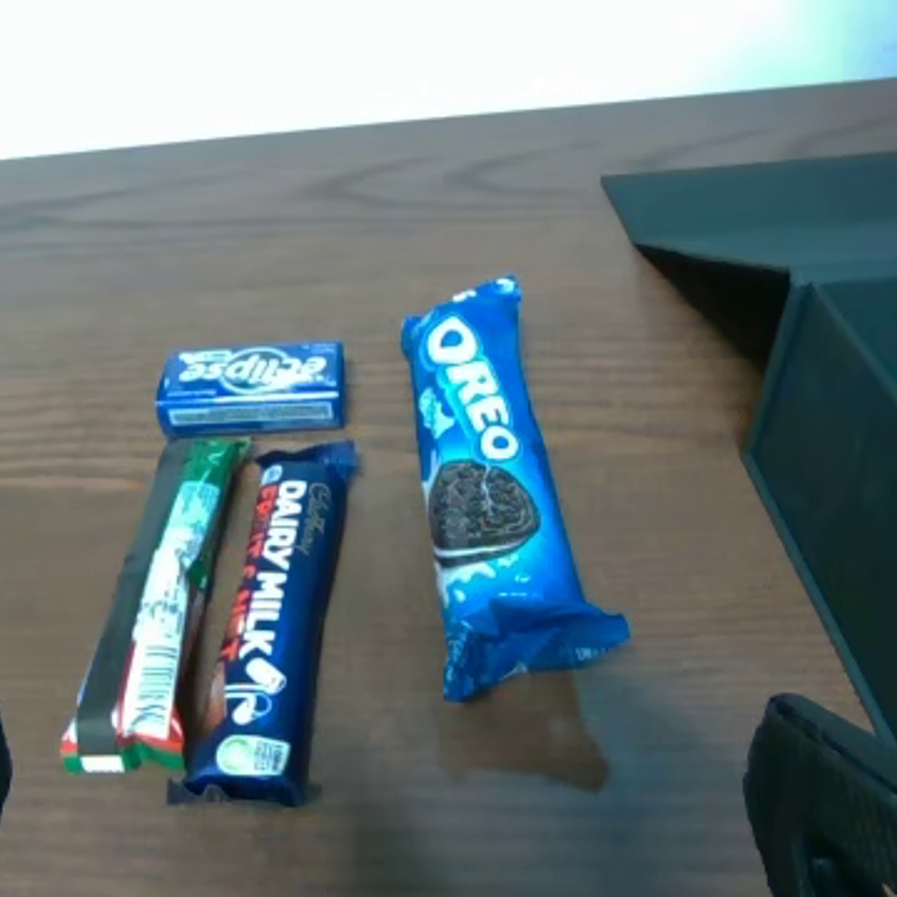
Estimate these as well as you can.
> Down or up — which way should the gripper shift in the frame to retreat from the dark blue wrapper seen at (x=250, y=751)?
up
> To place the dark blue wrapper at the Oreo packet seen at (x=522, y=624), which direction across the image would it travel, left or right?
right
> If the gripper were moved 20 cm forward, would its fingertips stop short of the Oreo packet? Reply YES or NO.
NO
